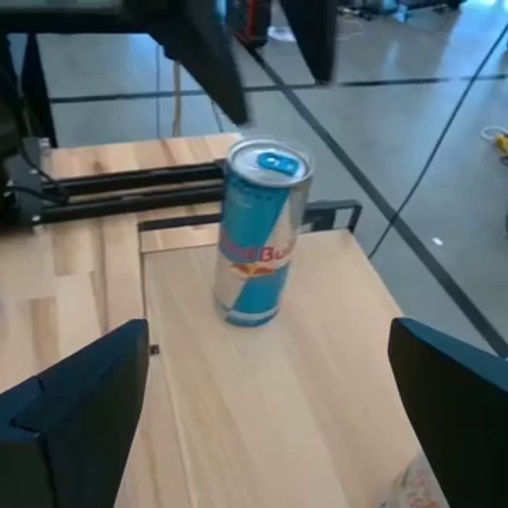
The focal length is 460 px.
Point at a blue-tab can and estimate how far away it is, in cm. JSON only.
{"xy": [268, 168], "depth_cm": 27.0}
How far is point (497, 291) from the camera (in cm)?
178.8
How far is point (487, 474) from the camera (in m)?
0.07
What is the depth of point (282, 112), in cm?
266.2
